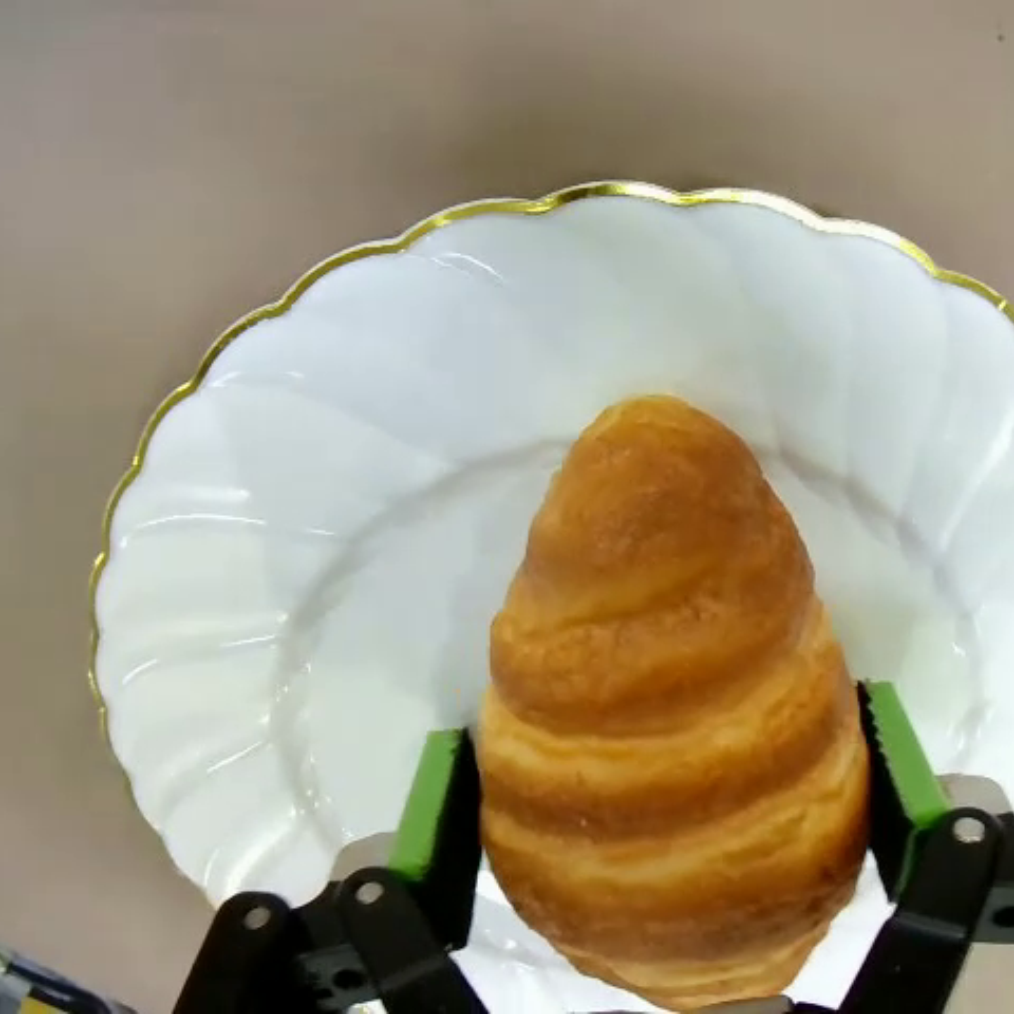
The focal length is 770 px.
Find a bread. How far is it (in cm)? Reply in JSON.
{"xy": [672, 755], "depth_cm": 10.2}
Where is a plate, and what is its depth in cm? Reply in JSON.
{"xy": [322, 512], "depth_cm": 11.9}
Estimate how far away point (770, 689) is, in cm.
10.3
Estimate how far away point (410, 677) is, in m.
0.137
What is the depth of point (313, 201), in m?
0.108
